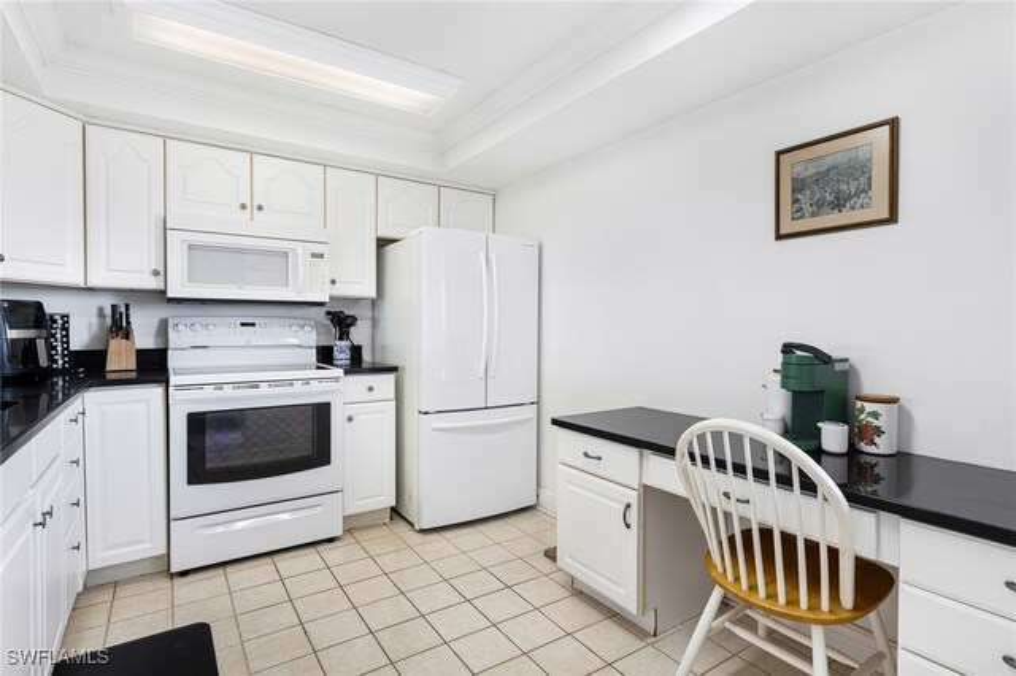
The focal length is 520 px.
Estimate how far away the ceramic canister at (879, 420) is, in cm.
169.7
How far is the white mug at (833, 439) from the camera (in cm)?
170.8
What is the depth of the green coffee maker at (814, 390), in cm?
181.2
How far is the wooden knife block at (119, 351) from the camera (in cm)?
279.9
